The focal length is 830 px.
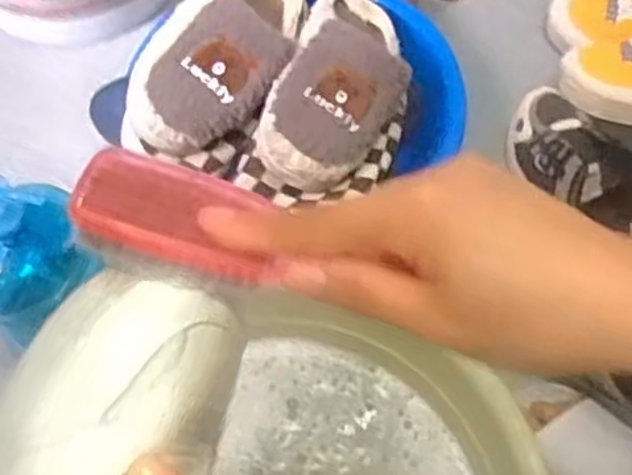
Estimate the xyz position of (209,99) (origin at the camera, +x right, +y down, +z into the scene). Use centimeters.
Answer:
(-9.5, -12.3, 73.6)

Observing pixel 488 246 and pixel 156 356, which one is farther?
pixel 156 356

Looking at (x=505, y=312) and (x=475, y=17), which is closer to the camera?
(x=505, y=312)

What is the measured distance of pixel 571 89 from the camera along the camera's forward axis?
0.87 m

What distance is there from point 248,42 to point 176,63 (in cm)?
6.9

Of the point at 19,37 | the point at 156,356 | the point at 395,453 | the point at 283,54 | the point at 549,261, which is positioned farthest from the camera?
the point at 19,37

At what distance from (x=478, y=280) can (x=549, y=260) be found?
0.081 feet

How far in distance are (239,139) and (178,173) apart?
0.46m

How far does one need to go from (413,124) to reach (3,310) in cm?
43.1

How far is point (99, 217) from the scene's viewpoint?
0.31 m

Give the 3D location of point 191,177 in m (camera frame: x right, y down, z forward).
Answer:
(-0.048, -0.024, 0.328)

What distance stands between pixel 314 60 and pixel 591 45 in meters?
0.35

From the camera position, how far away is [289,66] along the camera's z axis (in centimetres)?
75.4

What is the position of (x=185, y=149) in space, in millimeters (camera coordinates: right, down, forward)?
(-116, -79, 741)

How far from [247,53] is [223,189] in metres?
0.45

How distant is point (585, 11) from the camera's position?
36.66 inches

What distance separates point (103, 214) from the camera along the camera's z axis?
1.006 feet

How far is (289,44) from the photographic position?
2.495ft

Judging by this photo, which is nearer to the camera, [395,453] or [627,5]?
[395,453]

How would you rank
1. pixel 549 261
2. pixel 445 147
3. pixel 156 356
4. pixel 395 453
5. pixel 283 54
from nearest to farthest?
pixel 549 261, pixel 156 356, pixel 395 453, pixel 283 54, pixel 445 147

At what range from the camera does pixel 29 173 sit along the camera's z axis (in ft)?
3.00

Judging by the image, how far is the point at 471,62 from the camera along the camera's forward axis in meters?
0.92

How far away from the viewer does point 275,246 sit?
0.31 m
